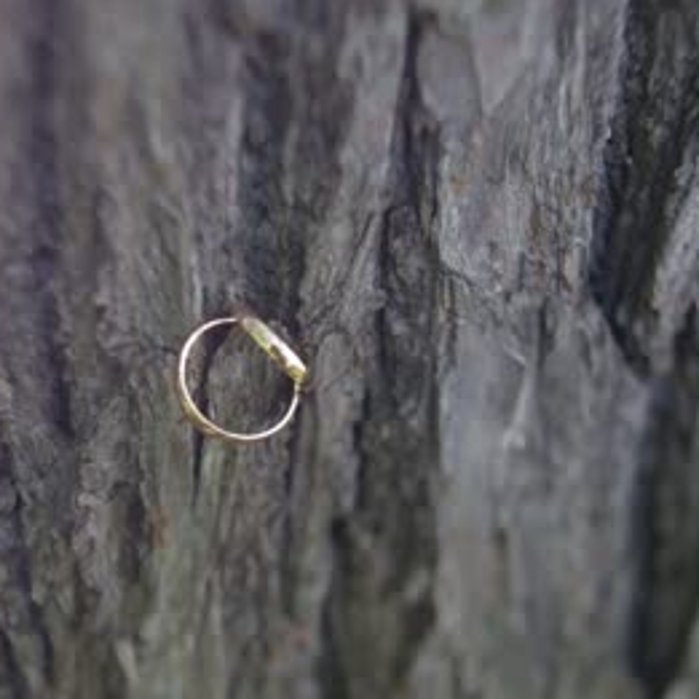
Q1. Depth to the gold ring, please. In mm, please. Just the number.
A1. 296

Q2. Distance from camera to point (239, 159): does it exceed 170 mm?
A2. yes

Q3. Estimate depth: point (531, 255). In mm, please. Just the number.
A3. 306

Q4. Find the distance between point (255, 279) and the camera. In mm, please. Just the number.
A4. 294

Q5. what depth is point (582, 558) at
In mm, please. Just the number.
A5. 327

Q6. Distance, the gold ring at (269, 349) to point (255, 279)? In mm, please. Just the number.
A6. 12

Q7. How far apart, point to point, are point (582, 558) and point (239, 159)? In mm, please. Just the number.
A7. 104

